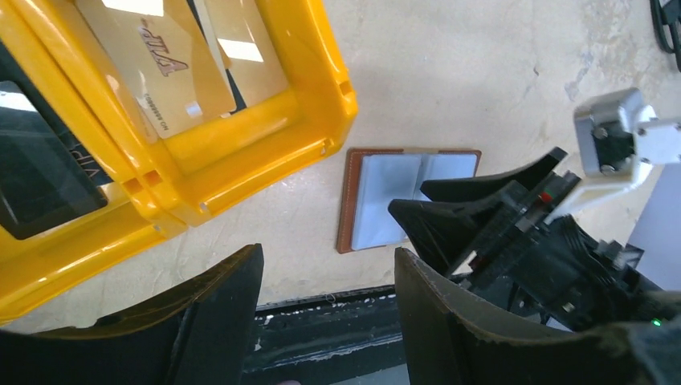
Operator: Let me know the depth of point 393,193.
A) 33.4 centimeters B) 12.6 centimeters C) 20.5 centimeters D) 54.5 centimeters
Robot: A
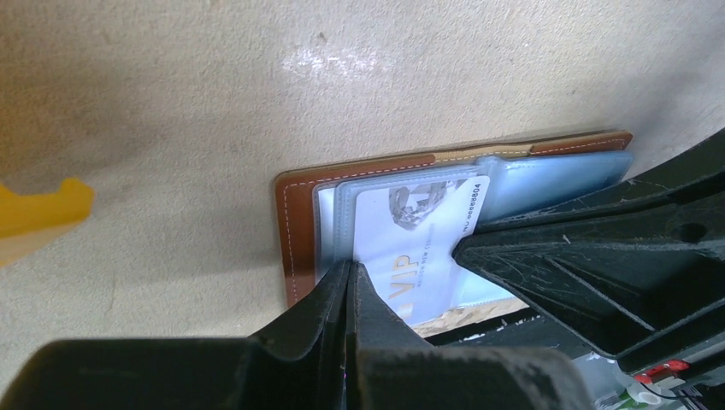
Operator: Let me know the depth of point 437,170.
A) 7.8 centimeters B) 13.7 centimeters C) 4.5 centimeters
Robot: B
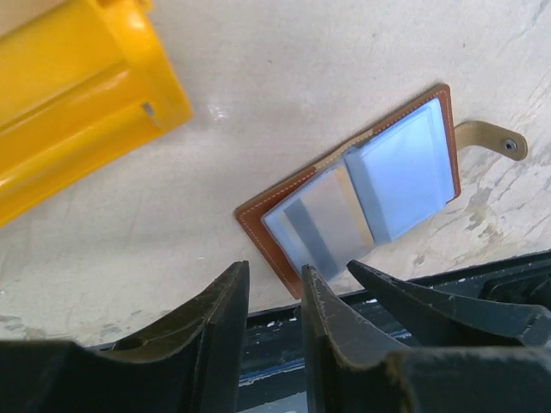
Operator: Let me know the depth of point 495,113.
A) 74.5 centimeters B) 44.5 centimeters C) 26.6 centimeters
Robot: C
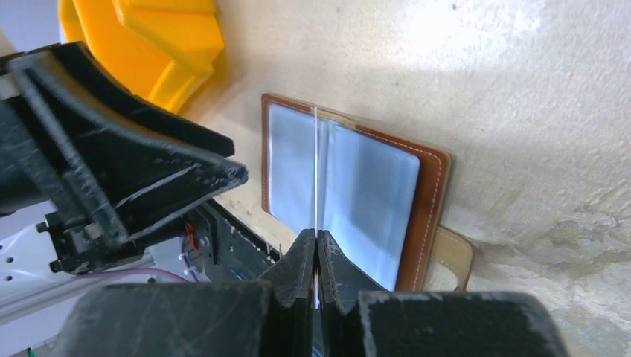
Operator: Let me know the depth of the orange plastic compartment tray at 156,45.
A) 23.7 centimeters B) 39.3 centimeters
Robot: A
